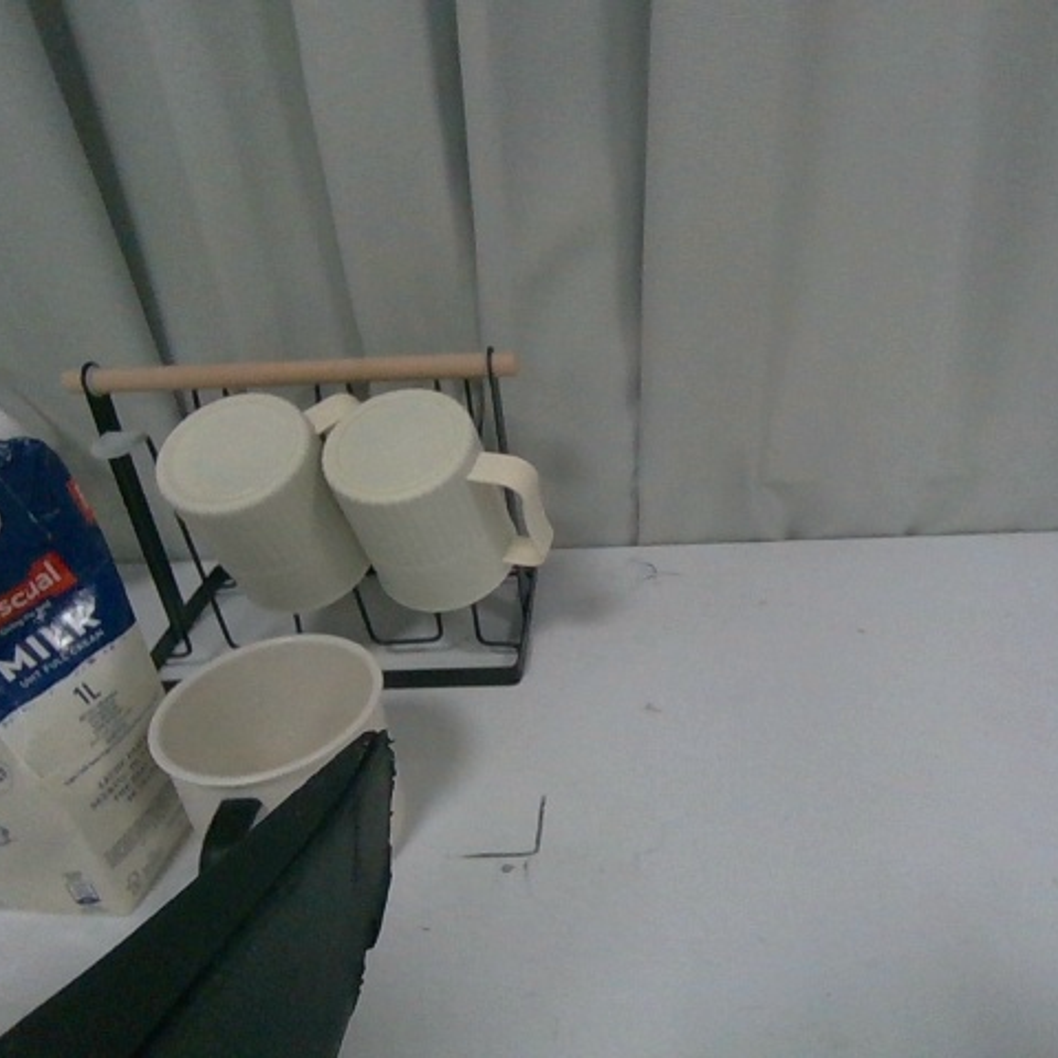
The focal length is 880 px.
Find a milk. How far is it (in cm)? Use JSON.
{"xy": [38, 686], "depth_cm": 33.2}
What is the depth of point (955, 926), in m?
0.368
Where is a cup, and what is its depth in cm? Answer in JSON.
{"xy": [272, 715], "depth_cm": 42.2}
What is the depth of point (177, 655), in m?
0.532
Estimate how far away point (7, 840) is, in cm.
35.2
